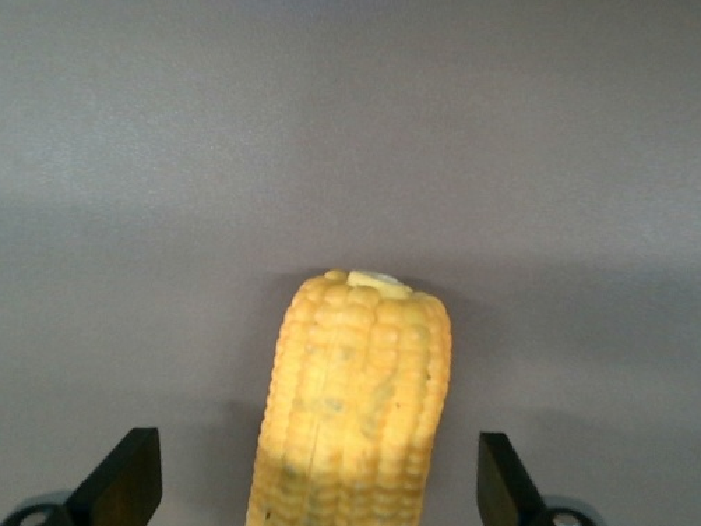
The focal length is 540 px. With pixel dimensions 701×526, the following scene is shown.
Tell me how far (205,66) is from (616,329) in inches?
6.43

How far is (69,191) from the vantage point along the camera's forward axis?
0.186 metres

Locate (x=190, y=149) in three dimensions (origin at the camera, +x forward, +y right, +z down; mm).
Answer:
(182, -54, -38)

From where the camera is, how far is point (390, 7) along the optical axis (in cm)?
17.5

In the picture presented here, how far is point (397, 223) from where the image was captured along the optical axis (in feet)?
0.591

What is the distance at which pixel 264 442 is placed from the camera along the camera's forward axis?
0.152 metres

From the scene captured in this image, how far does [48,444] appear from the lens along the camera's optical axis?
19.2cm

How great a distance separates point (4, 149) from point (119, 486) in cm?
12.7

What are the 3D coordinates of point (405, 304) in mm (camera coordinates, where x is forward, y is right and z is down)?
(143, 15, 11)

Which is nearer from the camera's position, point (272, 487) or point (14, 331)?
point (272, 487)

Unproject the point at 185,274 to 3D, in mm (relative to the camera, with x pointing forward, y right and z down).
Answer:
(185, -56, 4)

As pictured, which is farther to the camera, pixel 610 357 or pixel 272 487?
pixel 610 357

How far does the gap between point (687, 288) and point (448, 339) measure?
0.291 feet

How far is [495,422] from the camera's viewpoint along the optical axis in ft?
0.601

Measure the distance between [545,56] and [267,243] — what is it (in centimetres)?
11.1

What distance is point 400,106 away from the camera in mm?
177

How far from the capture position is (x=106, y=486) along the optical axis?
12.1 centimetres

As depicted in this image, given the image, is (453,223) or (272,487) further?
(453,223)

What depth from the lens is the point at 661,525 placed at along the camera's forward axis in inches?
7.18

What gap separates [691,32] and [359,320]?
0.145 m

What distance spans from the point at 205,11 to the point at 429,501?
18.3cm
